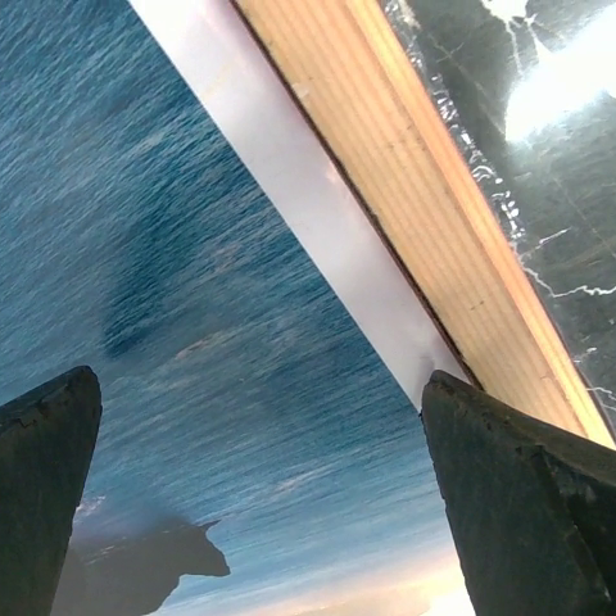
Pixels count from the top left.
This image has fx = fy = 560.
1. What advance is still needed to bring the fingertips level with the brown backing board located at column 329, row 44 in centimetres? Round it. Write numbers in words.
Three centimetres.
